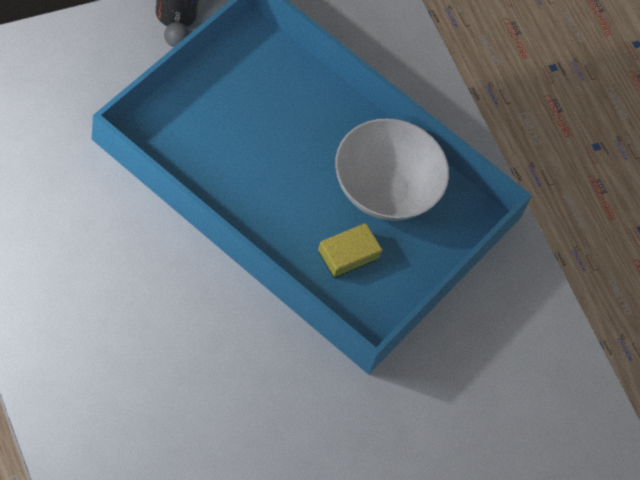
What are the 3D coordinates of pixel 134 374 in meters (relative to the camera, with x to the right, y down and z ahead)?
(-0.284, 0.206, 2.691)

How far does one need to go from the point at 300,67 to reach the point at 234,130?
0.575 feet

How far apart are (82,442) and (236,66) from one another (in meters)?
0.727

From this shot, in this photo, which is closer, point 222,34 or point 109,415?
point 109,415

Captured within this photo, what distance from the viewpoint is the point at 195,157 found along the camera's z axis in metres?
2.887

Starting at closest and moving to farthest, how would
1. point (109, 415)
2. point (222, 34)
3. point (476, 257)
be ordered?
point (109, 415), point (476, 257), point (222, 34)

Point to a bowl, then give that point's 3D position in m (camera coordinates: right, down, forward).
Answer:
[391,169], at (0.119, -0.117, 2.926)

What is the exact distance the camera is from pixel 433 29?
3.085 m

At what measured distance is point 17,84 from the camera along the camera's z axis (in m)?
2.909

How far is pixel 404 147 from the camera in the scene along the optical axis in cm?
292.4

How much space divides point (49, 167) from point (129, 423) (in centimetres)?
46.2

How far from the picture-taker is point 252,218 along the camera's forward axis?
2848 mm

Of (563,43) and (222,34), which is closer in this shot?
(222,34)

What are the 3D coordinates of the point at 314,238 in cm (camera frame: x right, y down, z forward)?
(-0.9, -0.2, 284.7)

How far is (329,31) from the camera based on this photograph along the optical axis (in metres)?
3.051

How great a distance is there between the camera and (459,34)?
12.703ft

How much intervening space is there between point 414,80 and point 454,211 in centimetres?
26.3

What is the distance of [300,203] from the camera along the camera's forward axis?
2874 mm
